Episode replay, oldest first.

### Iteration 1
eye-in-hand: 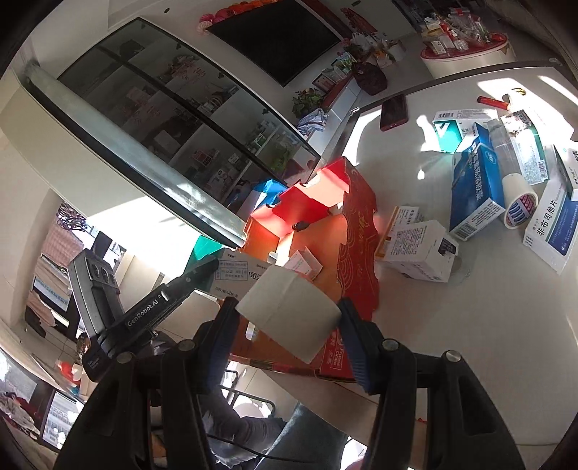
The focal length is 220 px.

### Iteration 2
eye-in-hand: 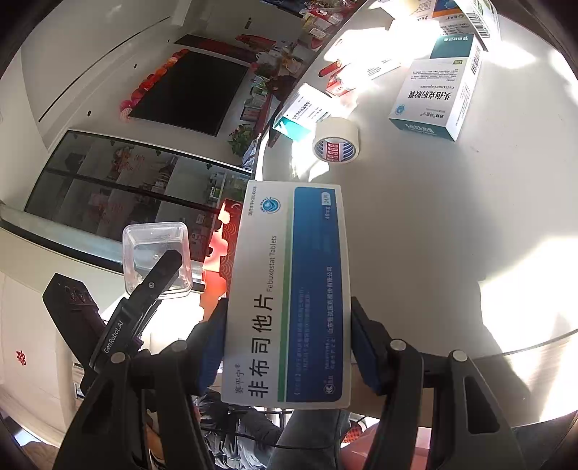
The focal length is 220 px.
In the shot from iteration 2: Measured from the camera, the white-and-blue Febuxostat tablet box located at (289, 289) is 10.9 cm away.
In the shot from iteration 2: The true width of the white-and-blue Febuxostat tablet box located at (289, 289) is 6.2 cm.
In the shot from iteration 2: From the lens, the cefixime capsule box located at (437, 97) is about 11.7 cm away.
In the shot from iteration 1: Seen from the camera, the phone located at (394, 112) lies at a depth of 42.6 cm.
